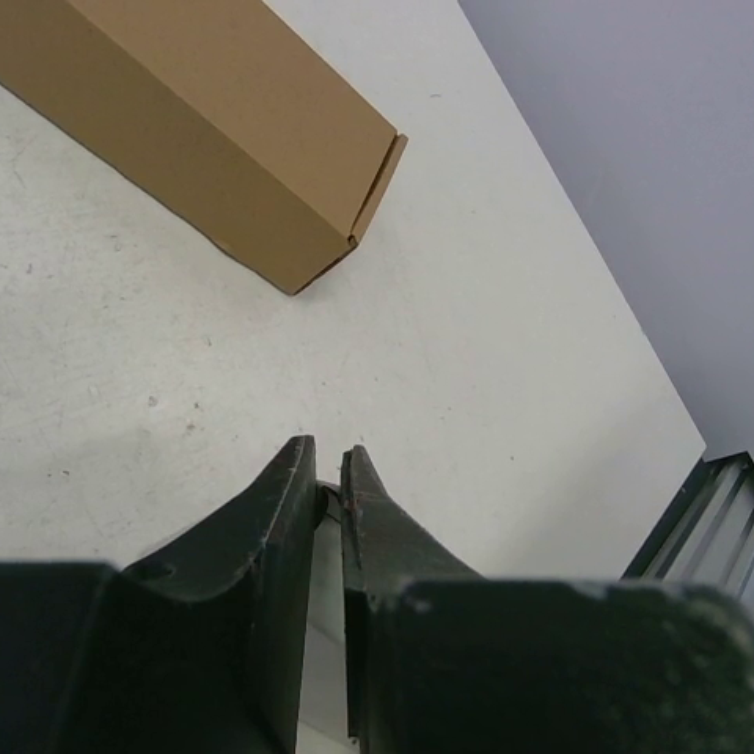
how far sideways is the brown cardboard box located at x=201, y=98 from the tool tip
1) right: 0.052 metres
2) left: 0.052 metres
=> 2
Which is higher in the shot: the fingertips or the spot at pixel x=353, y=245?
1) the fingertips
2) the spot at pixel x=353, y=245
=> 2
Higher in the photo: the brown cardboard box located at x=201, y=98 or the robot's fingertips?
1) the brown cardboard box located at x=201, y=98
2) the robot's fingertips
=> 1
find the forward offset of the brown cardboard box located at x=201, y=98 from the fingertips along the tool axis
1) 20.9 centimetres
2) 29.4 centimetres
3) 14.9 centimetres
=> 3
